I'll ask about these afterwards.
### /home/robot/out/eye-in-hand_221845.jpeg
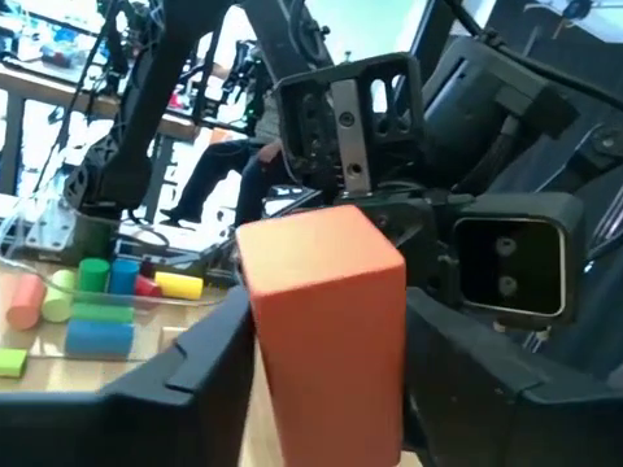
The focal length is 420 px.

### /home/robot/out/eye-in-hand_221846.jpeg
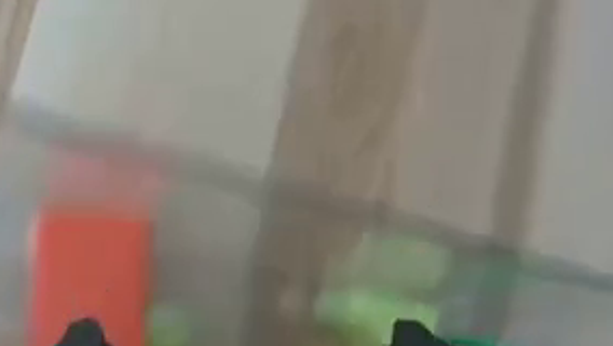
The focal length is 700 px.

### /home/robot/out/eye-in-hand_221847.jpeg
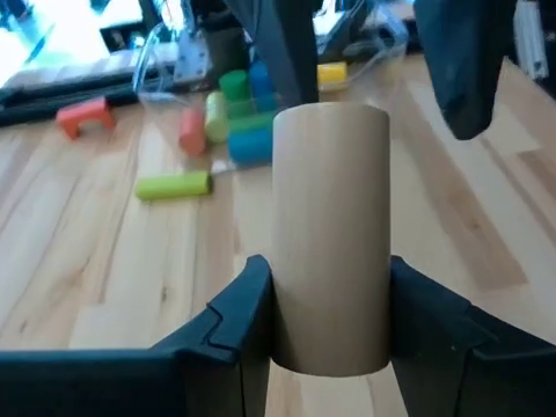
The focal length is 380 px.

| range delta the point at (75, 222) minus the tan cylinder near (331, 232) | 30 cm. |
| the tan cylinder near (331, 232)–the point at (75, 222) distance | 38 cm. |
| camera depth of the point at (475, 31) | 10 cm. |
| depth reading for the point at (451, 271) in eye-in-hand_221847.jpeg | 28 cm. |
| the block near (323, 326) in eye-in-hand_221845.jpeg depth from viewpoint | 8 cm. |
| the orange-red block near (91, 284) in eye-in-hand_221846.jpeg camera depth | 18 cm. |
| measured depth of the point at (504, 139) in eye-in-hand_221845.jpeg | 23 cm. |
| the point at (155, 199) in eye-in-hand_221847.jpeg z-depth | 40 cm. |
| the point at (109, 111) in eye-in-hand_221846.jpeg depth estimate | 22 cm. |
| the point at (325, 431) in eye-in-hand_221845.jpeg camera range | 10 cm. |
